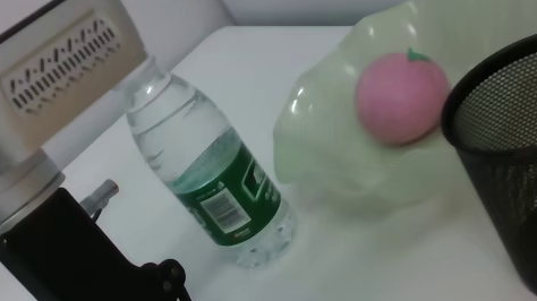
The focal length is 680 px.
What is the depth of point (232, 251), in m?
0.484
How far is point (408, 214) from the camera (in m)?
0.443
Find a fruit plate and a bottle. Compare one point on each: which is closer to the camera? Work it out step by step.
Fruit plate: pixel (472, 15), depth ≈ 50.1 cm
Bottle: pixel (185, 137), depth ≈ 43.0 cm
Compare the depths: 43.0 < 50.1
Closer: bottle
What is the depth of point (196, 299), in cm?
50.4
